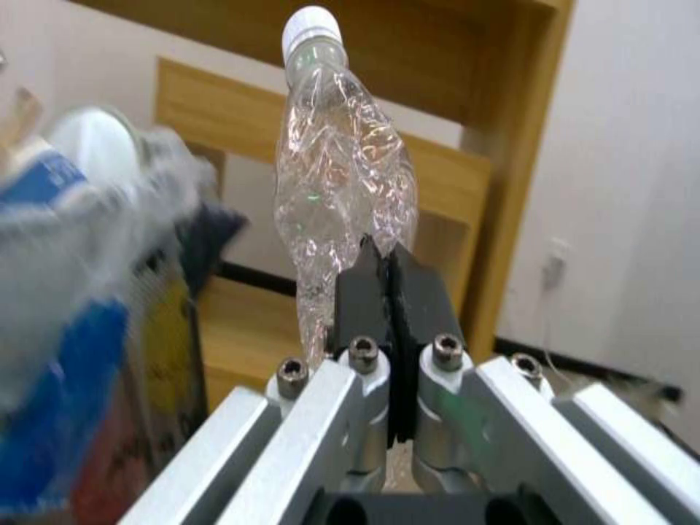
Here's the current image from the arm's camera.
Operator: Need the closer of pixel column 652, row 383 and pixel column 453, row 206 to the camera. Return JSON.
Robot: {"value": "pixel column 453, row 206"}
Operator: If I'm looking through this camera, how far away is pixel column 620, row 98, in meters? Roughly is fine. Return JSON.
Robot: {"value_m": 1.3}
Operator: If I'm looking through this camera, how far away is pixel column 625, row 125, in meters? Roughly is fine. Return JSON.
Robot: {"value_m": 1.3}
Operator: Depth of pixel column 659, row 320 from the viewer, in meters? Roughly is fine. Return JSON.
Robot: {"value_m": 1.4}
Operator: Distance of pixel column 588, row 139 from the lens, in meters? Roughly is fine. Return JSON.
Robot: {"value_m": 1.3}
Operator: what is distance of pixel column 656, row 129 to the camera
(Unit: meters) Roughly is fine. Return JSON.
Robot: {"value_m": 1.3}
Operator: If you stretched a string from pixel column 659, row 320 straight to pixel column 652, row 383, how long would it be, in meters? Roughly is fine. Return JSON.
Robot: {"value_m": 0.2}
